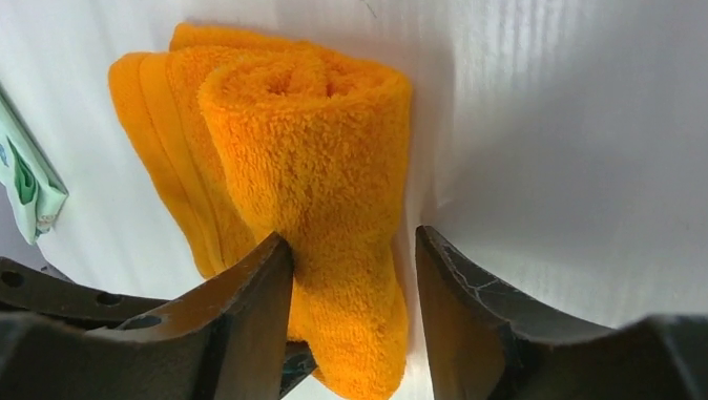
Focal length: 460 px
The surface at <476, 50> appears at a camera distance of 11.4 cm.
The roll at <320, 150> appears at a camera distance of 11.8 cm.
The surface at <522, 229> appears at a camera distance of 13.0 cm.
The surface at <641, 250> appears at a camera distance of 11.1 cm.
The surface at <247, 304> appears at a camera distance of 8.7 cm.
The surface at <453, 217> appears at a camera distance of 14.4 cm.
